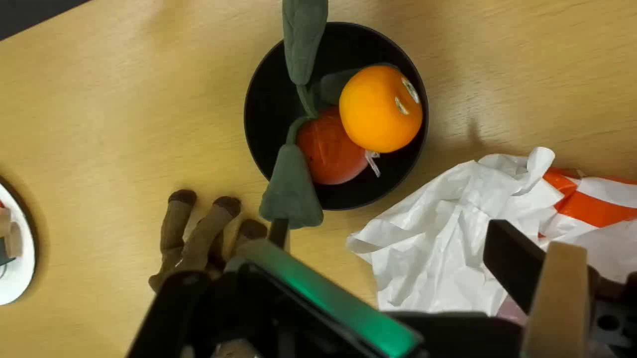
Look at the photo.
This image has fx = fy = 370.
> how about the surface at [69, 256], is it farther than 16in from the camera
Yes
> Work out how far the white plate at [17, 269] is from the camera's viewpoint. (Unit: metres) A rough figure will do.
0.54m
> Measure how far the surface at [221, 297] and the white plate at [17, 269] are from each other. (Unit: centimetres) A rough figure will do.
61cm
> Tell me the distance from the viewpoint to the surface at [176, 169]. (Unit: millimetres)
455mm
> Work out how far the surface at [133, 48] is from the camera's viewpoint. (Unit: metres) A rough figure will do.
0.43m
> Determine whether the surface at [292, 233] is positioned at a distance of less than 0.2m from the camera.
No
